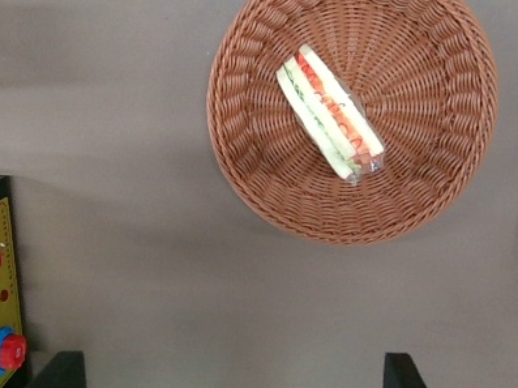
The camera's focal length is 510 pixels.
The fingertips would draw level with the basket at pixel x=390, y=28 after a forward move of 39 centimetres.
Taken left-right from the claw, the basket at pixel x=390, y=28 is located 13 centimetres to the right.
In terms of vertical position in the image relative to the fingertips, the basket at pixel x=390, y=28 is further up.
